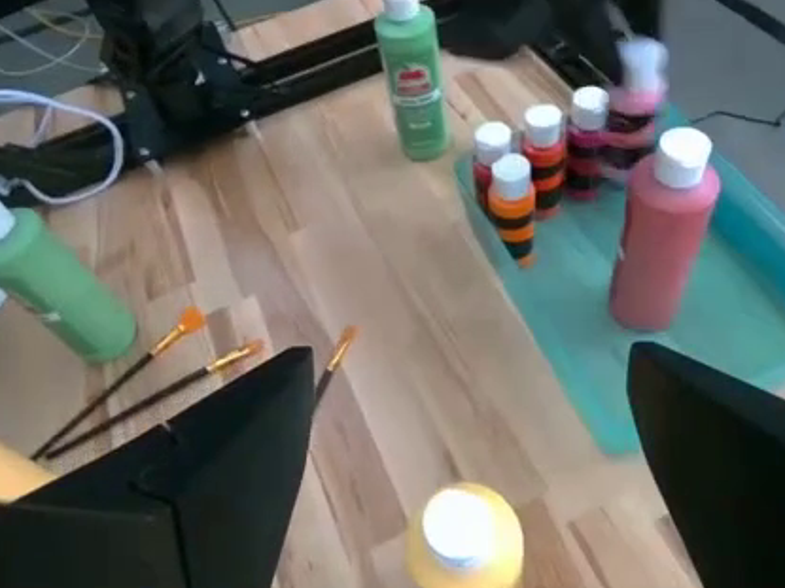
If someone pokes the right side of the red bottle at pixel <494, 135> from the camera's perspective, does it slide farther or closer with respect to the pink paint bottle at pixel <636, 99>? farther
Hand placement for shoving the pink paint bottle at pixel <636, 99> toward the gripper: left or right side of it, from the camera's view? right
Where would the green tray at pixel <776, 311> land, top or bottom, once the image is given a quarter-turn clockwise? bottom
